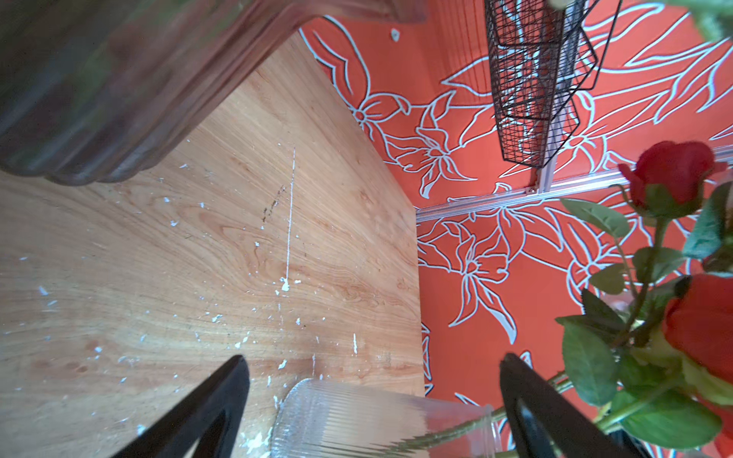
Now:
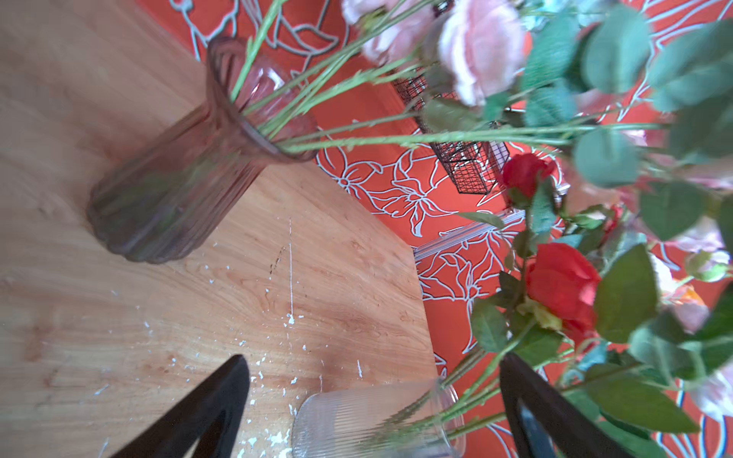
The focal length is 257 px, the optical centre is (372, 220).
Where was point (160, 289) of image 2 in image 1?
[76, 229]
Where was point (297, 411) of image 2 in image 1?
[282, 403]
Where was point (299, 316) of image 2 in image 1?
[295, 281]
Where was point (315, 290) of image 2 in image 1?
[317, 249]
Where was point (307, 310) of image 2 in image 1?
[306, 274]
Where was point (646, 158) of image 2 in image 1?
out of view
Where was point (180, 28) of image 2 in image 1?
out of view
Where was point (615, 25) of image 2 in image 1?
out of view
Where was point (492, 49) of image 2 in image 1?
out of view
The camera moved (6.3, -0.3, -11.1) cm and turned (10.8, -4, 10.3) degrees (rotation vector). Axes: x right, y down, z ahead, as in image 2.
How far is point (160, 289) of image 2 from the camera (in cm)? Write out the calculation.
Same point in image 1: (76, 229)
Lens distortion: small
Corrected for the turn = (76, 229) rotated by (-10.8, 4, -10.3) degrees = (114, 326)
Disparity in x = 114 - 160 = -46 px
Pixels from centre = 114 - 372 = -258 px
Depth = (focal length · move right - pixels from centre · move ahead) / disparity = (257 · 6.3 - (-258) · (-11.1)) / (-46) = (1619.1 - 2863.8) / (-46) = -1244.7 / (-46) = 27.1 cm
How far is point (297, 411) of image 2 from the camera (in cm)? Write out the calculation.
Same point in image 1: (282, 403)
Lens distortion: small, but non-square pixels can throw off triangulation
Depth ≈ 34.3 cm
